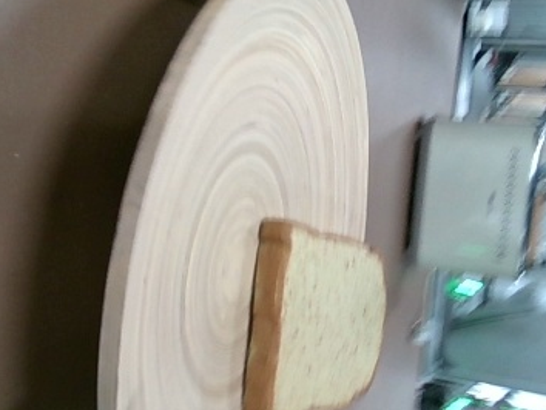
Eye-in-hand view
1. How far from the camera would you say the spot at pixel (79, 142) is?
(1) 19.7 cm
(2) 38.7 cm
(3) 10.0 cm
1
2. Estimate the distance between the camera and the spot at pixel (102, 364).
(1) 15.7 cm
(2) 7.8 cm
1
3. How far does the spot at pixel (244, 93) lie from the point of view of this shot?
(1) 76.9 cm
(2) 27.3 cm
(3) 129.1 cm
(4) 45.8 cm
2
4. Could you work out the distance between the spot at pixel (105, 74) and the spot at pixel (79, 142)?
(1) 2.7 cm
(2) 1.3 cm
1
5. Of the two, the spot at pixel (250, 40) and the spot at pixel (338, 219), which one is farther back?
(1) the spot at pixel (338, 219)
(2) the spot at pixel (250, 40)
1
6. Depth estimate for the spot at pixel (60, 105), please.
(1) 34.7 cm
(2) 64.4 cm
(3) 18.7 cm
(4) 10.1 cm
3
